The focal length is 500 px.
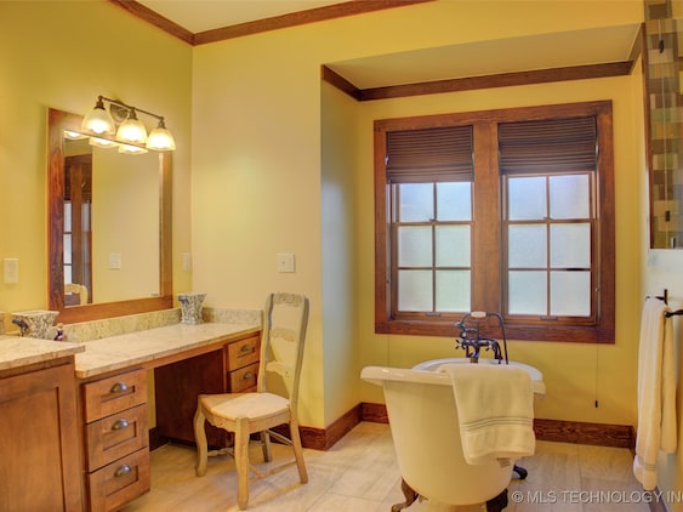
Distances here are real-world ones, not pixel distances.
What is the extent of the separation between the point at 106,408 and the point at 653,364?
2.28m

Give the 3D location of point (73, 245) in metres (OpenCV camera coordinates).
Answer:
(-1.43, -0.05, 2.69)

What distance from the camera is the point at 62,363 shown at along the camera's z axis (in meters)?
2.03

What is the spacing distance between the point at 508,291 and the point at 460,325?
1.90 feet

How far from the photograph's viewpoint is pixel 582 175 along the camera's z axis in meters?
3.37

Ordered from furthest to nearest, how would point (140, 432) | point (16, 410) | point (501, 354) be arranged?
point (501, 354)
point (140, 432)
point (16, 410)

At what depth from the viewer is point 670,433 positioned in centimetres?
189

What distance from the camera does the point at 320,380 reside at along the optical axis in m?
3.24

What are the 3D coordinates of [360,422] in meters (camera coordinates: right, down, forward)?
(0.14, 1.24, 3.73)

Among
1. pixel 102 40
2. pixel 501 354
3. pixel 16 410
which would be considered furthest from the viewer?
pixel 501 354

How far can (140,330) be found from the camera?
10.0 ft

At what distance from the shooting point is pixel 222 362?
9.73ft

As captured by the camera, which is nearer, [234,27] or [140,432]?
[140,432]

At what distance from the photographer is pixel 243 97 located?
340 cm

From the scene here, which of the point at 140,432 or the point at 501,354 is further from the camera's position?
the point at 501,354

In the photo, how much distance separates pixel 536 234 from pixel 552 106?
86cm

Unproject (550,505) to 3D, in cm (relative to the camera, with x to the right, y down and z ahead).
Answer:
(103, 123, 248)

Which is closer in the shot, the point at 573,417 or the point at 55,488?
the point at 55,488

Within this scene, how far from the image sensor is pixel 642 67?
285 centimetres

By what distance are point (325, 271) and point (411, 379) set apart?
1.34m

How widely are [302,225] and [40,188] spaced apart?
1.45 m

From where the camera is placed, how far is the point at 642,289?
3.05 m

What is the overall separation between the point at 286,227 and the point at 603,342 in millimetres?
2178
